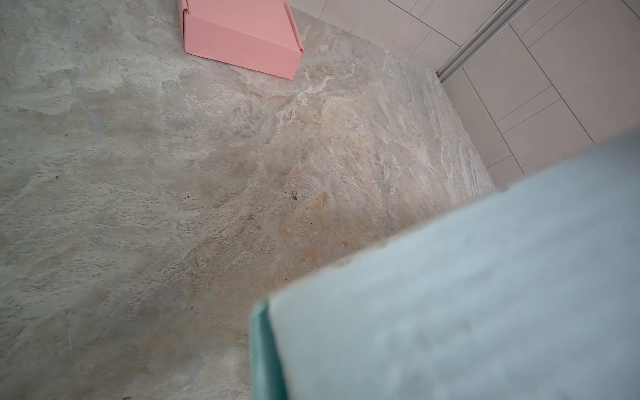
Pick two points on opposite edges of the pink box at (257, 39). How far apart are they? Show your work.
Actual span ≈ 15.5 cm
Edges: (183, 39), (299, 39)
Span in pixels = 299 - 183 = 116 px
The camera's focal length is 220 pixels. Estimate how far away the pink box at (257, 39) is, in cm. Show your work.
Depth = focal length · actual span / span in pixels = 220 · 15.5 / 116 = 29.4 cm
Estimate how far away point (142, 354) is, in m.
0.16
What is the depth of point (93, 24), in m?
0.24
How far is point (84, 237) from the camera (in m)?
0.17
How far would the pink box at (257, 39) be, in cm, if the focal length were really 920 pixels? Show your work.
Depth = focal length · actual span / span in pixels = 920 · 15.5 / 116 = 122.9 cm
